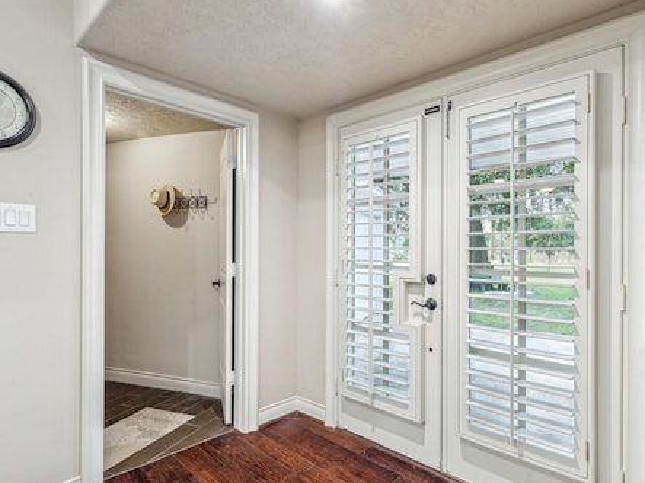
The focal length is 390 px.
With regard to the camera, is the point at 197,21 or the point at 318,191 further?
the point at 318,191

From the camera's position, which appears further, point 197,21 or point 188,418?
point 188,418

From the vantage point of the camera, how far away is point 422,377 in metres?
2.15

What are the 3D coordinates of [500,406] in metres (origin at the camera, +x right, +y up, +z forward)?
(0.84, -0.78, 1.81)

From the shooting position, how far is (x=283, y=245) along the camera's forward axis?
2816 mm

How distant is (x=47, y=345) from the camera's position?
1.85m

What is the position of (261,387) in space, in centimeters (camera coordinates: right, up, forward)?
(-41, -100, 271)

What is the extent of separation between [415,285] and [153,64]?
1866 mm

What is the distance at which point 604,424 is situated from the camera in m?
1.55

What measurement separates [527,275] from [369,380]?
1.16m

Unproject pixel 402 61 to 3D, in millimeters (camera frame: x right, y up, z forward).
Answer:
(421, 941, 1988)

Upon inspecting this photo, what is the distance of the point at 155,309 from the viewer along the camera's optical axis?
359 cm

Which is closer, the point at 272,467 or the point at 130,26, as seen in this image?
the point at 130,26

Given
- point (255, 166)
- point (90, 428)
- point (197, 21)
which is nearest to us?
point (197, 21)

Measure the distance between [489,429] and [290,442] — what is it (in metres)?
1.21

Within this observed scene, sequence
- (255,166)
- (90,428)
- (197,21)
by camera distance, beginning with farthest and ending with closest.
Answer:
(255,166)
(90,428)
(197,21)

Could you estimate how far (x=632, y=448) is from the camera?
1.46 meters

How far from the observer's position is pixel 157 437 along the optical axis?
256 cm

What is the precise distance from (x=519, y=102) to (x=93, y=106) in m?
2.04

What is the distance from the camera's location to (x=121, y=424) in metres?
2.76

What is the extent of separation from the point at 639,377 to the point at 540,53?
141 centimetres

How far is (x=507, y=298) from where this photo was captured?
176 centimetres

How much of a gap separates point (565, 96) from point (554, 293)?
85 centimetres
